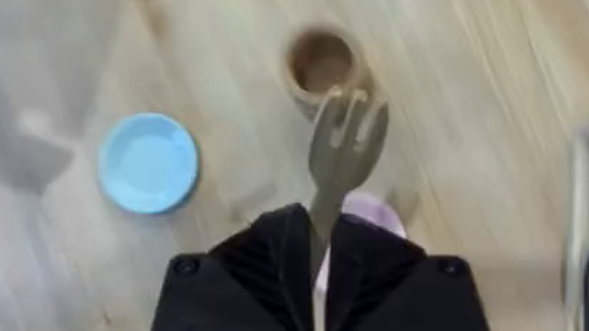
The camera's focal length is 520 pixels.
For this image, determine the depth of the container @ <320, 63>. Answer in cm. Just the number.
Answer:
40.0
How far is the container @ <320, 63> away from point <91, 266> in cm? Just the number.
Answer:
24.3
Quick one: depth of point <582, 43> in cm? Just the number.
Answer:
39.4
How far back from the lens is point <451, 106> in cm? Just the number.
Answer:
40.2
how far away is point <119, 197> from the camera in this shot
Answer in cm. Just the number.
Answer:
41.7
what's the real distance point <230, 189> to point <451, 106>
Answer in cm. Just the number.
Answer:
18.5
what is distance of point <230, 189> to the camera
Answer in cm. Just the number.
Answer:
41.7
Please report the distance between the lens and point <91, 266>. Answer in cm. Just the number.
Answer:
42.4
